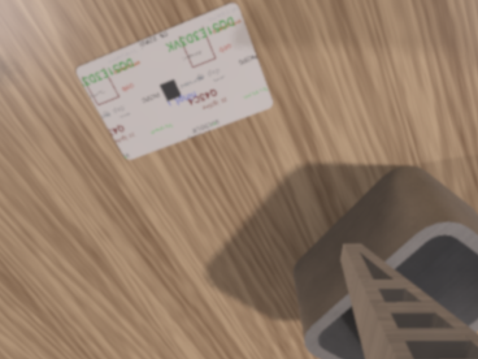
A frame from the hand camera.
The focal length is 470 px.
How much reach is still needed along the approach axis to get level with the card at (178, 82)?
Approximately 13.7 centimeters.

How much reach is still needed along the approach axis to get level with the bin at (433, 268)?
Approximately 12.7 centimeters.

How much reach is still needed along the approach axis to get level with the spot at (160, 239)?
Approximately 13.7 centimeters.

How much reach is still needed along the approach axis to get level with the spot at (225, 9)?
Approximately 13.7 centimeters.

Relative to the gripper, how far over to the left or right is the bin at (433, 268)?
14.6 centimeters right, approximately.

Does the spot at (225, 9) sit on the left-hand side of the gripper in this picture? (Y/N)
N

